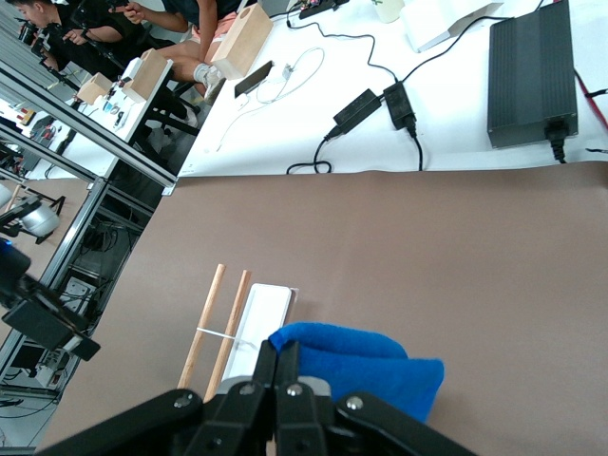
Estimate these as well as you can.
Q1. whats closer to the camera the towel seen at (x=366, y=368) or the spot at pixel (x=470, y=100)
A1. towel seen at (x=366, y=368)

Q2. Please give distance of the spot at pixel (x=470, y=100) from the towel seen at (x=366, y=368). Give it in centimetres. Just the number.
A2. 68.6

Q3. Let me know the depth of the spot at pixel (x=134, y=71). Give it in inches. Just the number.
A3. 75.8

